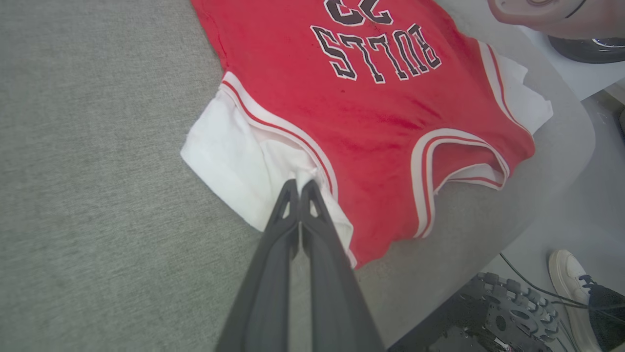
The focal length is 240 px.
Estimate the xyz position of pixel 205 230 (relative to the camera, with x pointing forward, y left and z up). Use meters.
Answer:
(0.144, 0.064, -0.038)

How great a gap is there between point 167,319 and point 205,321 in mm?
20

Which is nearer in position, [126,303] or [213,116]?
[126,303]

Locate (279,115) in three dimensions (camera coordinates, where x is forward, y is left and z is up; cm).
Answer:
(18.4, 2.5, 4.0)

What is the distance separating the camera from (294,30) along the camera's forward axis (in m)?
0.229

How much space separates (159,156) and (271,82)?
101mm

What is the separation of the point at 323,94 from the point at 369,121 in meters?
0.047

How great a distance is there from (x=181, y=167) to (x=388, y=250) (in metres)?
0.158

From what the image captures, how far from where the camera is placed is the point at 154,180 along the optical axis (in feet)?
0.470

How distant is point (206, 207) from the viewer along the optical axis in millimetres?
148

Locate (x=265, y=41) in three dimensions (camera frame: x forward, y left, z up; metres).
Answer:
(0.210, 0.040, 0.112)

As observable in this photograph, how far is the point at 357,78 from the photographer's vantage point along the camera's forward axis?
226mm

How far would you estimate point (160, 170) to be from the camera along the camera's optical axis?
14.6 cm

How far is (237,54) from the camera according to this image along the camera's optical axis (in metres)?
0.195

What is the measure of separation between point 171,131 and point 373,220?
0.153m

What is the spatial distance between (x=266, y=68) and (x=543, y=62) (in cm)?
53.3

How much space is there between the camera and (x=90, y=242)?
12.3 centimetres

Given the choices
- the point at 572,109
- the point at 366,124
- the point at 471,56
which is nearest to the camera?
the point at 366,124

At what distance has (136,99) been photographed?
0.515ft

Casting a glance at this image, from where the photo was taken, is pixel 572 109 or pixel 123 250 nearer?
pixel 123 250

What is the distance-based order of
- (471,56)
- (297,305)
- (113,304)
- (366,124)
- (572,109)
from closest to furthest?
1. (113,304)
2. (297,305)
3. (366,124)
4. (471,56)
5. (572,109)

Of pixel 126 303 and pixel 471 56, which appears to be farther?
pixel 471 56

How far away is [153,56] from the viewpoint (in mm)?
173
